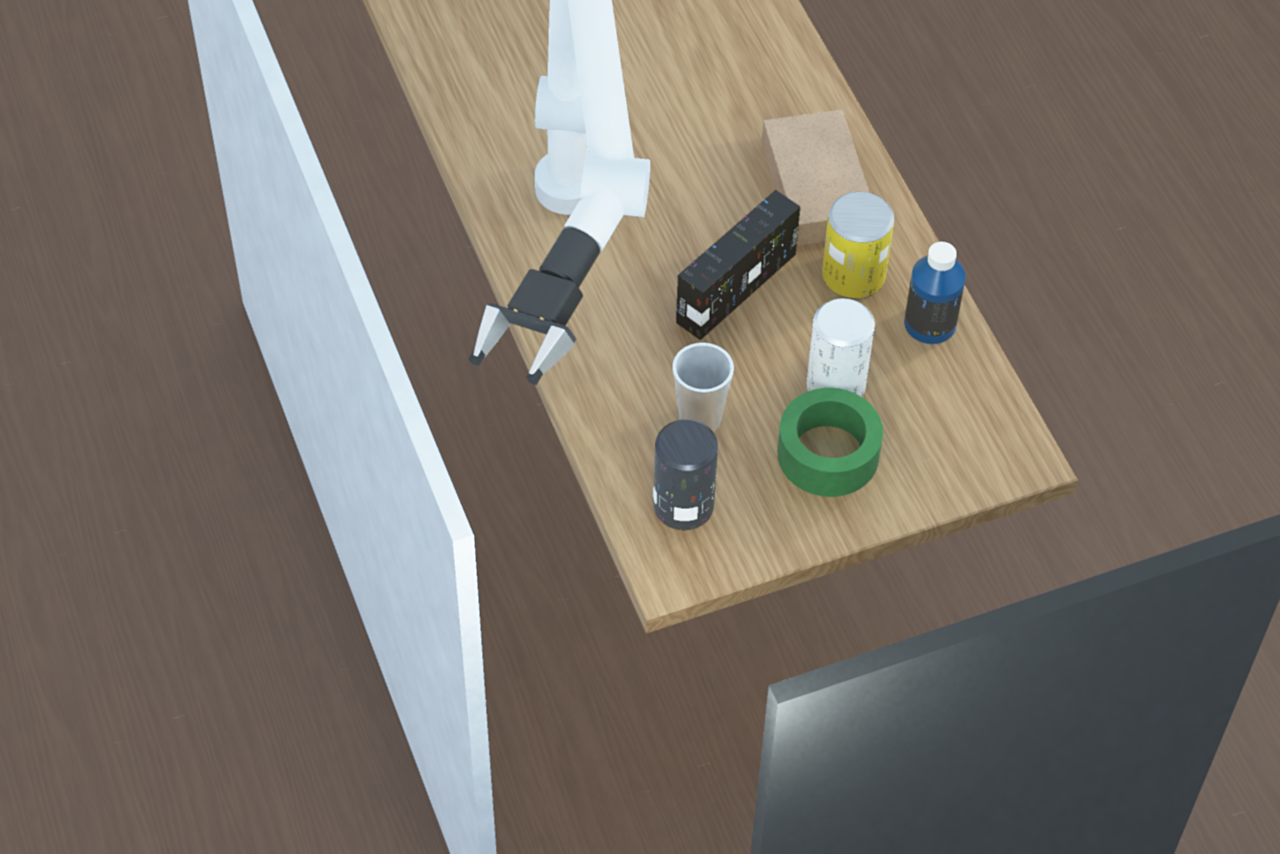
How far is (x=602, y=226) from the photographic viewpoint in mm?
2631

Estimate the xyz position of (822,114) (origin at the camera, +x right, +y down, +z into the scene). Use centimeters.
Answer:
(21.8, -37.3, 307.3)

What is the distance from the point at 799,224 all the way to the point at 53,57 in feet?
5.262

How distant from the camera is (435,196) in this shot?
3.919m

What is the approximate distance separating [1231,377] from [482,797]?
1439 millimetres

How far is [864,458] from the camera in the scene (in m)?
2.775

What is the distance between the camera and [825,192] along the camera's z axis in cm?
300.3

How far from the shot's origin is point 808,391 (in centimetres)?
282.6

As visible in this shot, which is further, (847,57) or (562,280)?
(847,57)

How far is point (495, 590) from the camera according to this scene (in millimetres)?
3515

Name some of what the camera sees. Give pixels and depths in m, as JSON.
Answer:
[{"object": "box", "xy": [812, 166], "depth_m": 3.026}, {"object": "bottle", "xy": [935, 295], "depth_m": 2.854}]

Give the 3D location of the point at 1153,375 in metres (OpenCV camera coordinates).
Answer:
(0.747, -0.075, 3.742)

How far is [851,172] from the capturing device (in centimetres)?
302.1

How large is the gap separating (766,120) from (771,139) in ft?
0.100

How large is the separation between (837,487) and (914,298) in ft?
0.810

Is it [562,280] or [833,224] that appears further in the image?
[833,224]

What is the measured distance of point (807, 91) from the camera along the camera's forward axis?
3148 millimetres

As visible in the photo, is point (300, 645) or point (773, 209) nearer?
point (773, 209)
